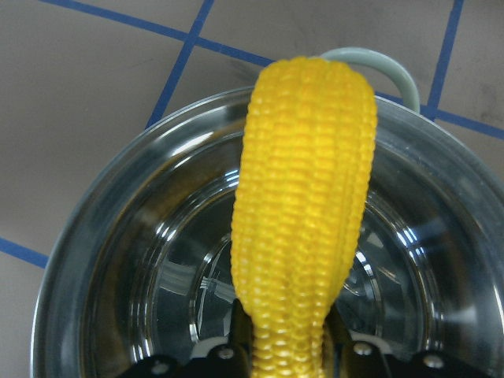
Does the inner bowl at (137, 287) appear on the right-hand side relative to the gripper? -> Nope.
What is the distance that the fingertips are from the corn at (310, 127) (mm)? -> 86 mm.
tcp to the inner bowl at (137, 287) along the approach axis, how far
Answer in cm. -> The inner bowl at (137, 287): 6.7 cm.
